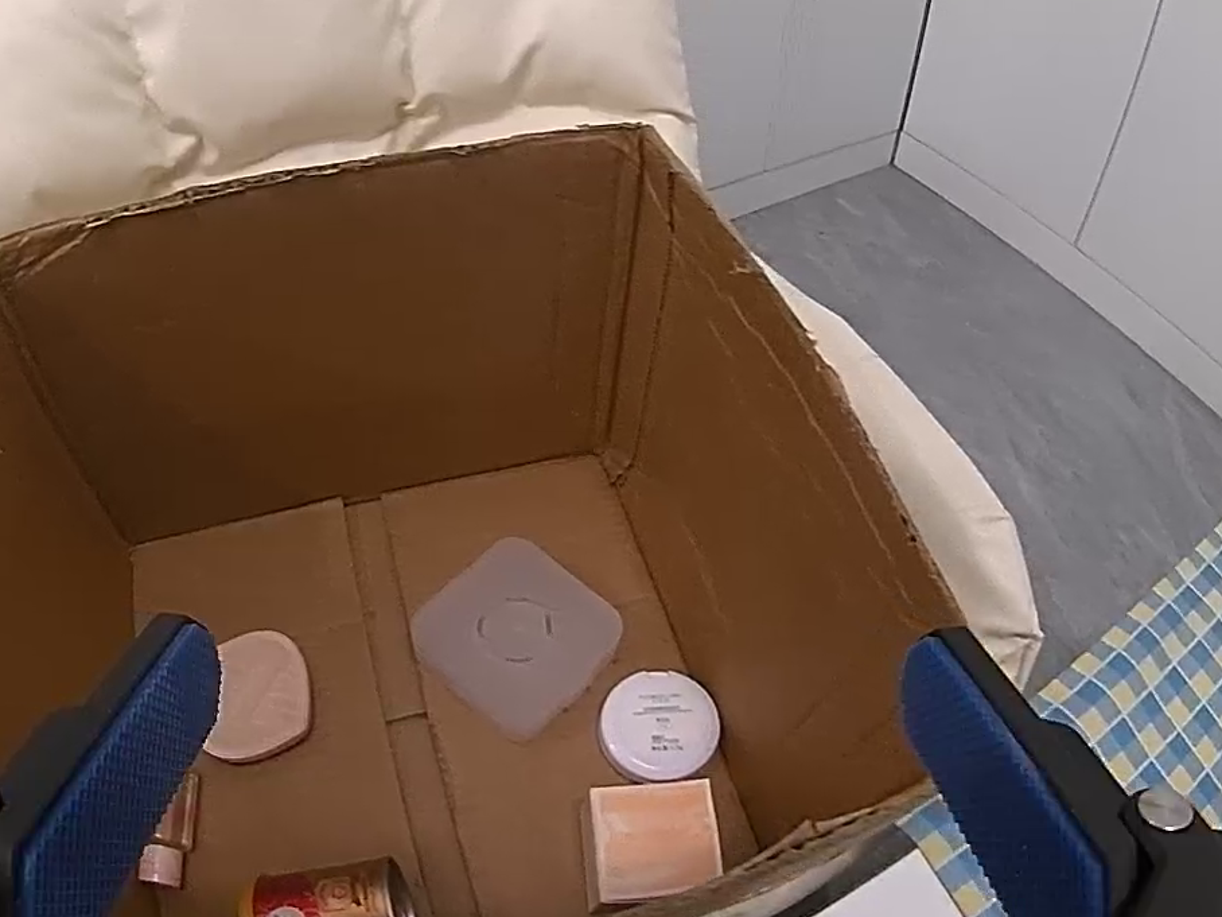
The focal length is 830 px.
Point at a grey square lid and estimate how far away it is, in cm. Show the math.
Location: (516, 636)
Endpoints: (455, 575), (581, 695)
Span in pixels = √((581 − 455)² + (695 − 575)²) = 174 px
Physical span ≈ 8.4 cm
Depth = focal length × physical span ÷ span in pixels = 830 × 8.4 ÷ 174 = 40.1 cm
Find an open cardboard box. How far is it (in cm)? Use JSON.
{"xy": [338, 377], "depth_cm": 39.0}
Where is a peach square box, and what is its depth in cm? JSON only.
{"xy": [654, 842], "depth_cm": 29.8}
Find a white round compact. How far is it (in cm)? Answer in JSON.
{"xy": [661, 723], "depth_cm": 36.3}
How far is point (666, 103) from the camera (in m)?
0.495
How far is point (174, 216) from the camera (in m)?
0.302
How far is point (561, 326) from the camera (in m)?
0.405
